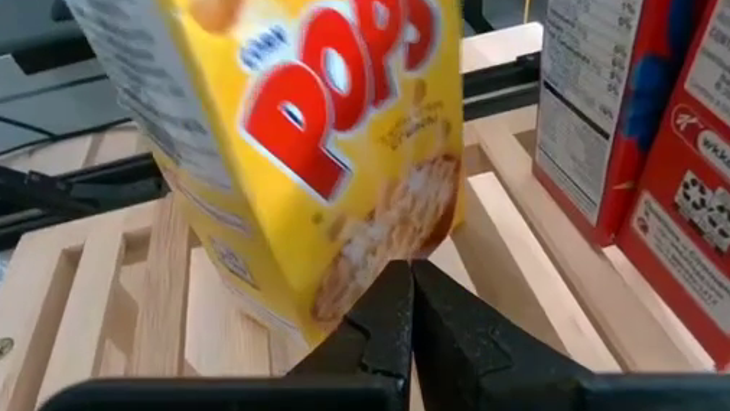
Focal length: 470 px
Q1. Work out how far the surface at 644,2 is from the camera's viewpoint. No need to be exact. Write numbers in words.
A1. four inches

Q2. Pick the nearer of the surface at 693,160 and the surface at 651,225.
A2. the surface at 693,160

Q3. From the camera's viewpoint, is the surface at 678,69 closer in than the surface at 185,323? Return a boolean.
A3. true

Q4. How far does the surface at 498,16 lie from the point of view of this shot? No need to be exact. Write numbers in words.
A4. ninety-four inches

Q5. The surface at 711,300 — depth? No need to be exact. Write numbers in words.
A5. four inches

